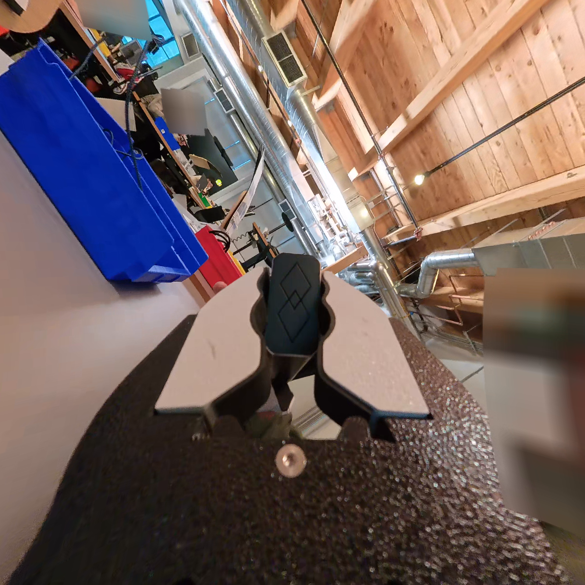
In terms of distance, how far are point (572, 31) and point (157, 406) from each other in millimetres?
2944

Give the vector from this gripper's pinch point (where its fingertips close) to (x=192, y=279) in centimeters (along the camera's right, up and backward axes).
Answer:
(-29.0, 2.8, -57.2)

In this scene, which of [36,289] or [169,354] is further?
[36,289]

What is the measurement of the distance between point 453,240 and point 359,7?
282.7 centimetres

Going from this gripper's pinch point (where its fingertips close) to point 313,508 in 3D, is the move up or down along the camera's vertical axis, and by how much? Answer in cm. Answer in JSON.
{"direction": "down", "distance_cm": 4.8}

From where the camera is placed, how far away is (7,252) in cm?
21.1

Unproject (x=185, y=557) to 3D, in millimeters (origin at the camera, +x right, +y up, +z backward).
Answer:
(-17, -41, -38)

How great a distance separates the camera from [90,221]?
0.312 meters

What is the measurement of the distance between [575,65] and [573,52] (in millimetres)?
77

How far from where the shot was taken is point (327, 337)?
8.3cm

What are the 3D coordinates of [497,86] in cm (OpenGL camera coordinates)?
(172.8, 173.8, -206.9)

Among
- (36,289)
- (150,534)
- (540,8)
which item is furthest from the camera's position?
(540,8)

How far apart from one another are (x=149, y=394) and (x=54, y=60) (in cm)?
48.5

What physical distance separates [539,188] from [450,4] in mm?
1707

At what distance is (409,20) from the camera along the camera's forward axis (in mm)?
2398

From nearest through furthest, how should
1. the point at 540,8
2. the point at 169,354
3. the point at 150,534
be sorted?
the point at 150,534 < the point at 169,354 < the point at 540,8

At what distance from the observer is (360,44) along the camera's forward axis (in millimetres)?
3026

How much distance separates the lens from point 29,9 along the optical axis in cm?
26.3

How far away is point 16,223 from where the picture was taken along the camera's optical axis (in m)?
0.238

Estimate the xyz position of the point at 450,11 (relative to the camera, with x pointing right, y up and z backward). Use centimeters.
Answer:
(133.7, 238.6, -208.1)

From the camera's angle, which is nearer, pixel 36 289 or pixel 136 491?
pixel 136 491

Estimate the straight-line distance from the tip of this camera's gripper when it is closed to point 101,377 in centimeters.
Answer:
21.3

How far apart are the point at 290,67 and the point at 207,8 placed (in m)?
3.489

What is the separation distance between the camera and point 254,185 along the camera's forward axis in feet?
4.415

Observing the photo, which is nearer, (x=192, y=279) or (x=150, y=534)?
(x=150, y=534)

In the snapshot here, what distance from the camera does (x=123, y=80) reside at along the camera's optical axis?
10.508 ft

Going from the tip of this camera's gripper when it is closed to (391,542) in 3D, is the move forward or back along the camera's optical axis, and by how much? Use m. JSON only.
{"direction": "back", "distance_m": 0.104}
